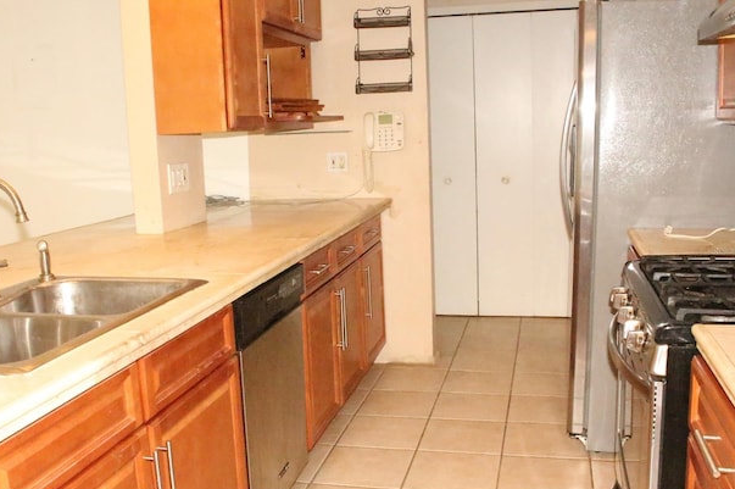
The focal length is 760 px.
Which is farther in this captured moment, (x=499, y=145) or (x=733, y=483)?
(x=499, y=145)

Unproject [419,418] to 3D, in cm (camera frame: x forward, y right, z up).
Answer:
(329, 23, -75)

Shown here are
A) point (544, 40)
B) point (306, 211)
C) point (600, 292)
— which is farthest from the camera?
point (544, 40)

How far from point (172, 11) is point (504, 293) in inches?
113

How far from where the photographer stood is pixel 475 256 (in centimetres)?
480

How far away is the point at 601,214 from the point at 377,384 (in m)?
1.48

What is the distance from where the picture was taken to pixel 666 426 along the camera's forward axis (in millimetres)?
1682

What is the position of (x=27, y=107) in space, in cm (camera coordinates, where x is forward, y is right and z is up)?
(400, -178, 72)

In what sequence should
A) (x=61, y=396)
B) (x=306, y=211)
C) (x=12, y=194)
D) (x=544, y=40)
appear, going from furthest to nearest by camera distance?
(x=544, y=40), (x=306, y=211), (x=12, y=194), (x=61, y=396)

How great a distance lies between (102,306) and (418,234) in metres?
2.07

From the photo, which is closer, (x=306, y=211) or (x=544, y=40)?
(x=306, y=211)

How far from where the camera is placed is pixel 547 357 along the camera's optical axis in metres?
4.02

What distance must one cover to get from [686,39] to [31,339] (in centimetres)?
227

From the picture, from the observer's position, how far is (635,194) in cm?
273

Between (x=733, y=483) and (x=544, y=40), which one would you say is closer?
(x=733, y=483)

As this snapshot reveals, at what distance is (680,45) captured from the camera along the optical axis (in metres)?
2.63

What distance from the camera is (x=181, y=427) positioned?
174 cm

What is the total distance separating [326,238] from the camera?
2.80m

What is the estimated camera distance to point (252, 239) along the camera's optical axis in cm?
269

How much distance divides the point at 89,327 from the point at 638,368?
131 centimetres

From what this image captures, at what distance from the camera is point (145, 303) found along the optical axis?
6.54 feet

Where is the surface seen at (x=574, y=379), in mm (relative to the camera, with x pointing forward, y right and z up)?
(2947, 801, -523)

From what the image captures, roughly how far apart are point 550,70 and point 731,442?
348 cm
